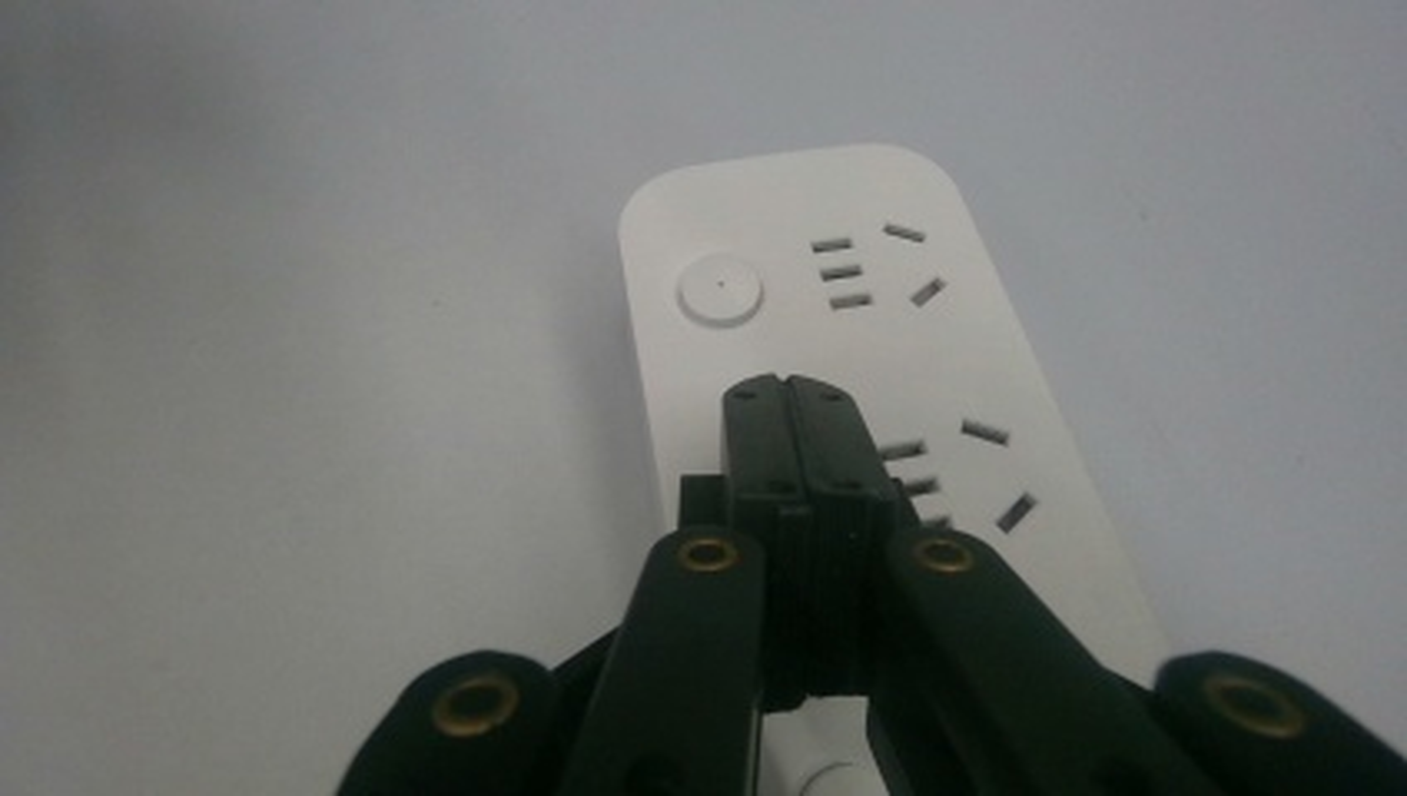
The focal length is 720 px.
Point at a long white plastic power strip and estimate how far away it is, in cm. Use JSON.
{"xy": [808, 263], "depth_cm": 13.3}
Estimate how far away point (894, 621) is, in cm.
6.7
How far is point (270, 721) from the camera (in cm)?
12.5
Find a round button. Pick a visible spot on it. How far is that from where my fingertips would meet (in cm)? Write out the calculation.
Where the fingertips would meet: pixel (759, 439), depth ≈ 11.2 cm
Round button: pixel (721, 283), depth ≈ 12.9 cm
Ahead = object depth − fingertip depth = 12.9 − 11.2 = 1.7 cm
Right of the fingertips ≈ -0.5 cm
Down from the fingertips ≈ -2.7 cm
Distance = √(ahead² + right² + down²) = √(1.7² + (-0.5)² + (-2.7)²) = 3.2 cm
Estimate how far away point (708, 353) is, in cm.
12.5
